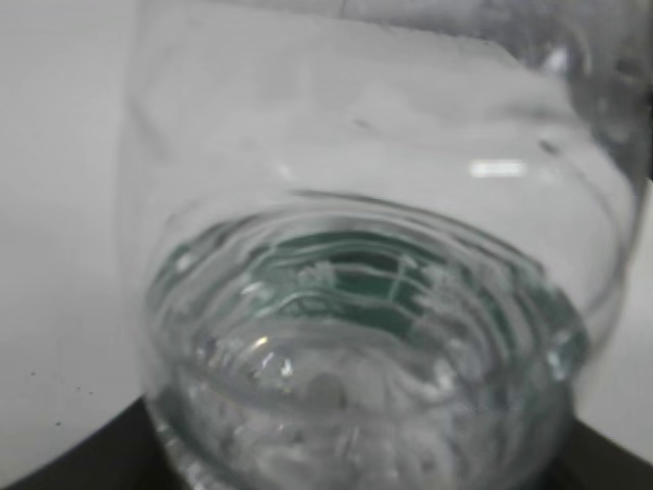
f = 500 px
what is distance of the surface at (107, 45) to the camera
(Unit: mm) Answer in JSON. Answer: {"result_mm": 422}
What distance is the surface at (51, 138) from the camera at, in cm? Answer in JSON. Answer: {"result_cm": 28.8}
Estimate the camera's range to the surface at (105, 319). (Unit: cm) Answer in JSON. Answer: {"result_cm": 18.9}
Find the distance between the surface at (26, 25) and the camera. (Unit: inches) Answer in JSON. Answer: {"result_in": 17.1}
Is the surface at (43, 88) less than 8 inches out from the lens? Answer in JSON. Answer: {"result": false}
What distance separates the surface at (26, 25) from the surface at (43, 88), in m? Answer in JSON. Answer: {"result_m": 0.142}
